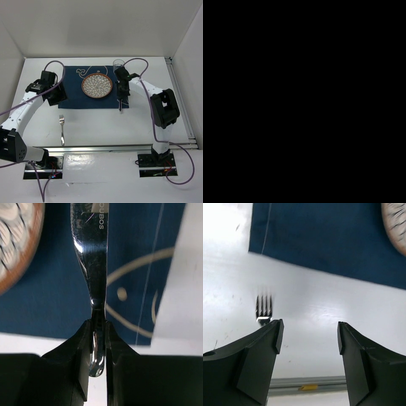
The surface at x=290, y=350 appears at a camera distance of 33 centimetres.
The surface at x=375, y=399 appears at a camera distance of 7 centimetres.
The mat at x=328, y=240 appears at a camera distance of 26 centimetres.
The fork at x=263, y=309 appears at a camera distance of 28 centimetres.
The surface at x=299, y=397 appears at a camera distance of 38 centimetres.
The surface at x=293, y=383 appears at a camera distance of 36 centimetres.
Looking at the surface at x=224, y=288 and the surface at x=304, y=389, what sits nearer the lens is the surface at x=224, y=288.
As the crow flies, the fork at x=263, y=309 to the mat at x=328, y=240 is 15 centimetres.
